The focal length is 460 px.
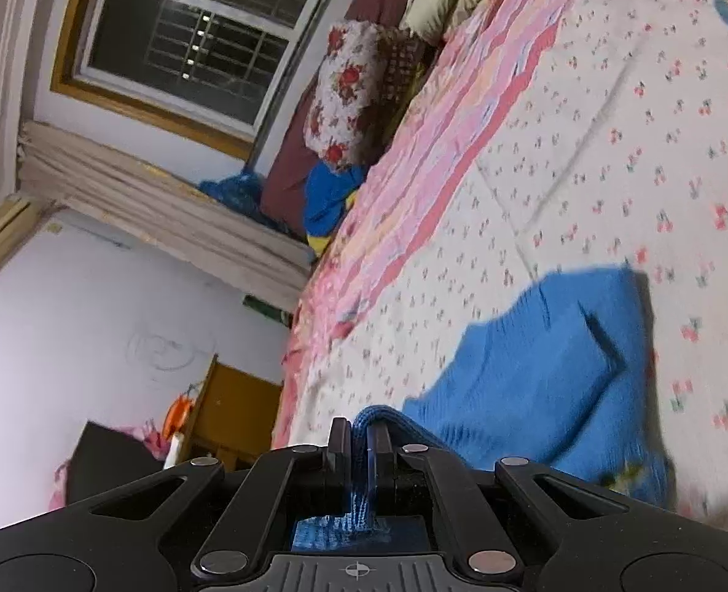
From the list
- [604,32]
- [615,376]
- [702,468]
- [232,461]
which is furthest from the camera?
[232,461]

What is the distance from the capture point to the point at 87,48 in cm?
212.1

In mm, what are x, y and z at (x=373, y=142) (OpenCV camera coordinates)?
(37, -574, 1659)

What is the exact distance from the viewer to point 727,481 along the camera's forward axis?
128 mm

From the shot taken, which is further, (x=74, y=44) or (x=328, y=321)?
(x=74, y=44)

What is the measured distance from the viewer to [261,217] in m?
2.495

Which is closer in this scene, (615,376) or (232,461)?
(615,376)

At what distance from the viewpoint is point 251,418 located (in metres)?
1.600

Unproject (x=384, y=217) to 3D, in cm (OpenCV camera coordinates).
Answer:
(3.9, -15.1, 87.9)

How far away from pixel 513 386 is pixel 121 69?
9.551ft

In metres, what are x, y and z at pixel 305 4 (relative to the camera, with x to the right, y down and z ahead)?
(-0.292, -1.476, 1.972)

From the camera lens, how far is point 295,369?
3.768 feet

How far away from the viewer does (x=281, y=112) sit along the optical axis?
224.3 cm

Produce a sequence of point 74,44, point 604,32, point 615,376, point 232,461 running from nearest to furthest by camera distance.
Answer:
1. point 615,376
2. point 604,32
3. point 232,461
4. point 74,44

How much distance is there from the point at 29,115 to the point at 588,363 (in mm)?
3232

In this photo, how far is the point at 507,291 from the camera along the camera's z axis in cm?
38.0

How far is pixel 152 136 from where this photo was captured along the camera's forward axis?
7.636 feet

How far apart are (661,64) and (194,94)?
2.632 m

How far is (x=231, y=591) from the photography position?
4.9 cm

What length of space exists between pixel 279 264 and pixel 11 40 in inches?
82.87

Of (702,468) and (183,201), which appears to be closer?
(702,468)

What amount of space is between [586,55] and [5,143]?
312.3cm

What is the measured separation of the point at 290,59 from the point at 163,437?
6.092 feet
